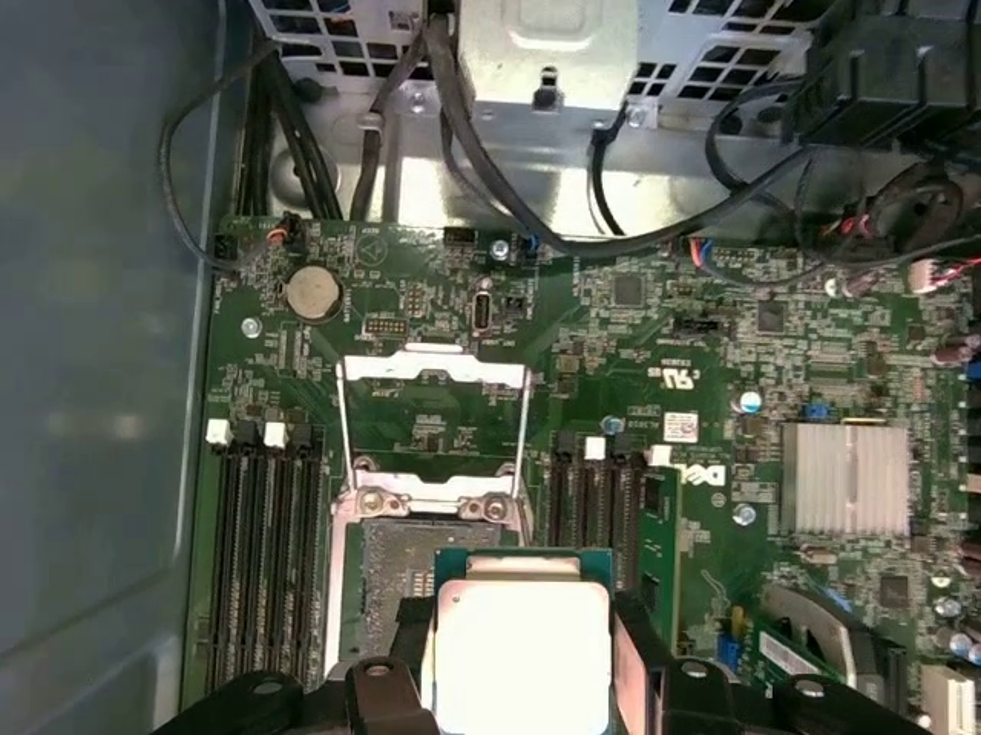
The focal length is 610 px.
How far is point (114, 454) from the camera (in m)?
0.18
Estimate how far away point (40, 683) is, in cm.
15.2
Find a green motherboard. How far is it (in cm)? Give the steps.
Location: (646, 352)
Edge pixels: (202, 464), (962, 456)
Span in the image = √((962 − 202)² + (464 − 456)²) = 760 px
Real span ≈ 29.8 cm
Distance from the camera = focal length × real span / span in the image = 610 × 29.8 / 760 = 23.9 cm
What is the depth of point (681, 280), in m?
0.24
